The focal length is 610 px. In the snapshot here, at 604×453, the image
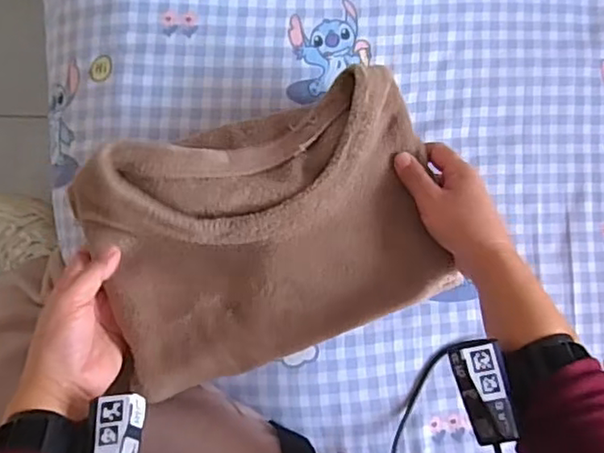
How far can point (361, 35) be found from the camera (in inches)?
24.23

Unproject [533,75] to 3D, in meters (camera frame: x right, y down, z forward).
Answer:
(0.242, -0.158, 0.629)

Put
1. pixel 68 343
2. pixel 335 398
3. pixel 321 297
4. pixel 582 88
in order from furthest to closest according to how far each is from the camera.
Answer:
pixel 582 88 → pixel 335 398 → pixel 321 297 → pixel 68 343

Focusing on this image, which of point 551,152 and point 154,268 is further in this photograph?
point 551,152

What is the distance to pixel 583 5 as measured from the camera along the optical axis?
65.2cm

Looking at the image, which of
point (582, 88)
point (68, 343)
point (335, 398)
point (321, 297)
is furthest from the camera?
point (582, 88)

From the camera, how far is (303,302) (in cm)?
50.3

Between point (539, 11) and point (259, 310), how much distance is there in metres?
0.44

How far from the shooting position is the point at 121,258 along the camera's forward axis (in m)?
0.50

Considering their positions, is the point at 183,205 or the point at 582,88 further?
the point at 582,88

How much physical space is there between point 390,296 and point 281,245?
0.345ft

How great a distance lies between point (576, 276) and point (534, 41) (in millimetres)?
251

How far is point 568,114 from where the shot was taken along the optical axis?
0.63m

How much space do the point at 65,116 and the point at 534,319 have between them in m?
0.47

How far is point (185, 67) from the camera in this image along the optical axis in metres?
0.60

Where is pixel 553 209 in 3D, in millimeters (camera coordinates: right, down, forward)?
(259, -18, 617)

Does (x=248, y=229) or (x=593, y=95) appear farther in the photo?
(x=593, y=95)

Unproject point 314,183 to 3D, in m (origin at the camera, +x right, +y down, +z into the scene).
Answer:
(0.011, -0.035, 0.495)

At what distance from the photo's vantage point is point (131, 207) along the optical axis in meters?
0.49

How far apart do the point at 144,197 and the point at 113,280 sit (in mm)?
72

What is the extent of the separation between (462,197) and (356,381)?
0.689 feet

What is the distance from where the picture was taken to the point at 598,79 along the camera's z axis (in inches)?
25.09

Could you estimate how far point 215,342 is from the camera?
1.636 feet
